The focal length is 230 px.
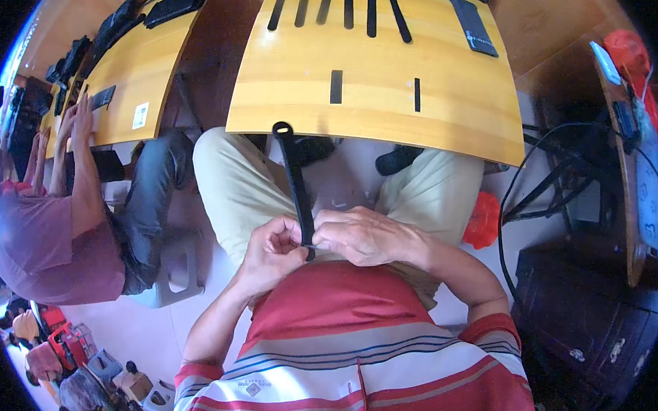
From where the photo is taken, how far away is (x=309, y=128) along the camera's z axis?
0.357 m

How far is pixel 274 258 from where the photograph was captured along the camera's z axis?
0.961ft

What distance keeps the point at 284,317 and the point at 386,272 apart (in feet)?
0.594

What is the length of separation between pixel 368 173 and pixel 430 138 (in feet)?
1.675

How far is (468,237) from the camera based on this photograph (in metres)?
0.869

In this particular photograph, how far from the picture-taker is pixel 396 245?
29.7 cm

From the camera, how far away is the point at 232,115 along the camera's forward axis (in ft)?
1.181

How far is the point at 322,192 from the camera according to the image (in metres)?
0.861

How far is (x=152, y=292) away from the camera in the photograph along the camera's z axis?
0.569 metres

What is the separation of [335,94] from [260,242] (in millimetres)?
267

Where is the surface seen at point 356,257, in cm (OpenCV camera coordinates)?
(3.6, 6.8, 29.8)

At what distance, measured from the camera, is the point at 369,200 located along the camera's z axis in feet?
2.886

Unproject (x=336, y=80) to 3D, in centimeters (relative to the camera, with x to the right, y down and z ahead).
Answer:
(1.3, -21.7, 35.8)

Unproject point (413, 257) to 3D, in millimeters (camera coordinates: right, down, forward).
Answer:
(119, 73, 304)

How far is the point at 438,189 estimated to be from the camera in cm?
40.2
